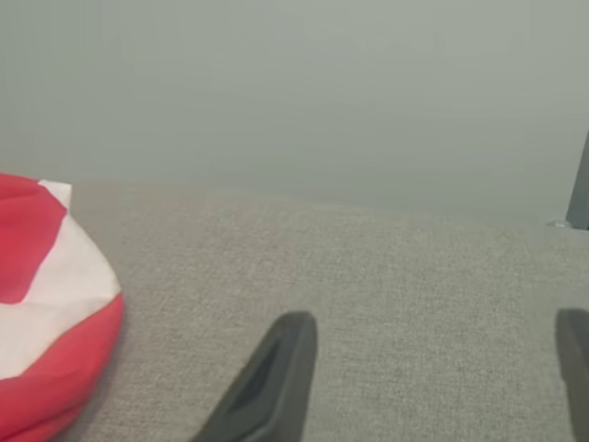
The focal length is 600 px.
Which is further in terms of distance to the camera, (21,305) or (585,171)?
(585,171)

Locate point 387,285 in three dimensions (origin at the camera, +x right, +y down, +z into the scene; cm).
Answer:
(4.9, 3.4, 32.0)

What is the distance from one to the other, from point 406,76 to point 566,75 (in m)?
0.169

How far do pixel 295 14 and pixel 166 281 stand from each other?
16.41 inches

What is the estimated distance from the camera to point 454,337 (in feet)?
0.900

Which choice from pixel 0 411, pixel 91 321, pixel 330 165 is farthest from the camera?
pixel 330 165

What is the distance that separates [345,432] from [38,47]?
2.168 ft

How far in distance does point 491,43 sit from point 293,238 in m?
0.365

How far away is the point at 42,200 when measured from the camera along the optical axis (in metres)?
0.318

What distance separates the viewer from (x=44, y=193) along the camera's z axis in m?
0.321

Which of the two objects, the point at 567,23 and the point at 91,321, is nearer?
the point at 91,321

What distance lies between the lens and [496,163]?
66.4 cm

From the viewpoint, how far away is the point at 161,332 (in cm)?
28.6

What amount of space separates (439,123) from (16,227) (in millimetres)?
466

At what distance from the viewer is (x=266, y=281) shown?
0.324m

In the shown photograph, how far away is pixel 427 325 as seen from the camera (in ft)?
0.928

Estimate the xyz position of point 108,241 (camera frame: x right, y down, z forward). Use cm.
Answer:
(-10.1, 1.3, 37.2)

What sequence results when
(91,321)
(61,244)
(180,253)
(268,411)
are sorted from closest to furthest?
1. (268,411)
2. (91,321)
3. (61,244)
4. (180,253)

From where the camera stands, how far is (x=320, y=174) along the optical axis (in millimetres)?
730

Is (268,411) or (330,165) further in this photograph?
(330,165)

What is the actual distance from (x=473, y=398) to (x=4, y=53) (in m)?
0.706

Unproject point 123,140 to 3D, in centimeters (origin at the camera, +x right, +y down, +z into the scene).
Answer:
(-19.2, -9.1, 78.1)

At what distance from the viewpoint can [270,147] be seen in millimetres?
732
